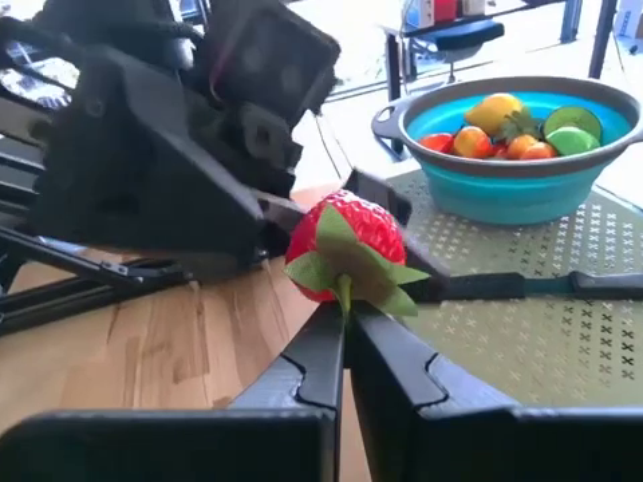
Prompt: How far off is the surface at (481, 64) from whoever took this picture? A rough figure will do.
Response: 3.42 metres

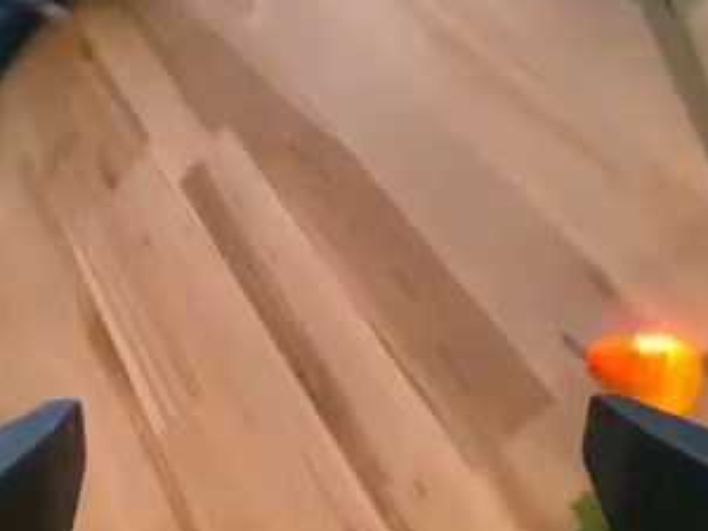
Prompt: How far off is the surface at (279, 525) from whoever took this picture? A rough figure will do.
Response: 0.34 metres

